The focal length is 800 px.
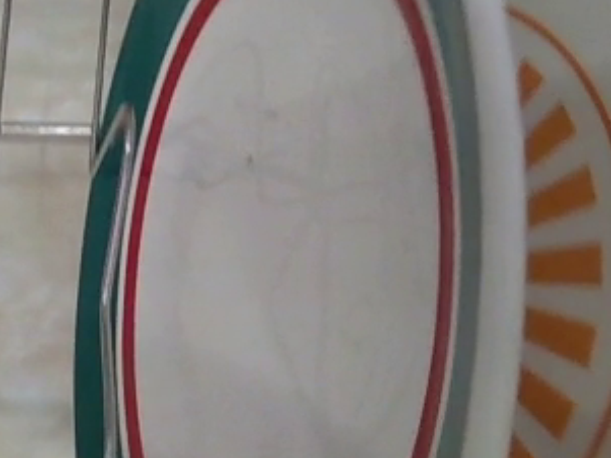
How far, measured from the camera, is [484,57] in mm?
76

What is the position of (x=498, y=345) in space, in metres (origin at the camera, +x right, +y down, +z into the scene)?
(0.016, 0.010, 0.071)

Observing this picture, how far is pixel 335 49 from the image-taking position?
4.95 inches

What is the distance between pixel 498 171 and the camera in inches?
2.85

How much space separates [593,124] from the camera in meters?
0.126

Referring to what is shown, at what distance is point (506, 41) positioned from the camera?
0.250ft

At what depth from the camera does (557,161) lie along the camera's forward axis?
0.133 metres

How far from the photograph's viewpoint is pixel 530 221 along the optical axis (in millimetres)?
138

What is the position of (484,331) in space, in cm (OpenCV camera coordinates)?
(1.5, 0.9, 7.2)

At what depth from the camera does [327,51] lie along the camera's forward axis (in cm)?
12.7

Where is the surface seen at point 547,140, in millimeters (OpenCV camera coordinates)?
(39, -15, 135)

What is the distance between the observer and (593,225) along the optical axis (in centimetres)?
12.6

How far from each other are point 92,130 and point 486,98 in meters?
0.188
